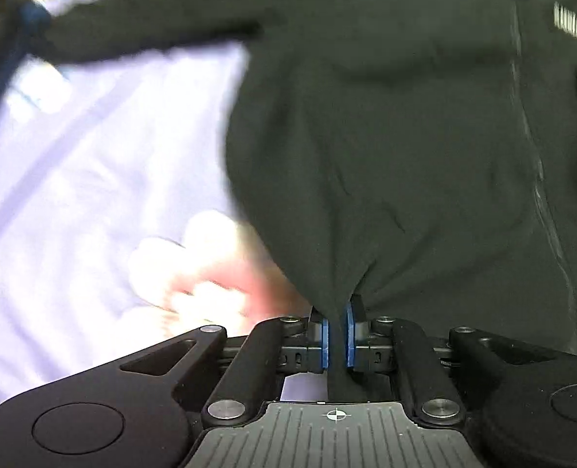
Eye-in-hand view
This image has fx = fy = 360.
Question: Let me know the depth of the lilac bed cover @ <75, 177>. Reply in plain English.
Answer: The camera sees the lilac bed cover @ <75, 177> at a depth of 30.6 centimeters.

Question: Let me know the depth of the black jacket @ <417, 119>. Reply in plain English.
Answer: The camera sees the black jacket @ <417, 119> at a depth of 29.6 centimeters.

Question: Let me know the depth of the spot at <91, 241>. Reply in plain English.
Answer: The camera sees the spot at <91, 241> at a depth of 27.7 centimeters.

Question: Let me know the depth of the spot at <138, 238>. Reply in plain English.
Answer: The camera sees the spot at <138, 238> at a depth of 27.6 centimeters.

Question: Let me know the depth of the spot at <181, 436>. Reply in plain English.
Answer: The camera sees the spot at <181, 436> at a depth of 5.5 centimeters.

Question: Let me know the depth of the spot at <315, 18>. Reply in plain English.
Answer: The camera sees the spot at <315, 18> at a depth of 34.0 centimeters.

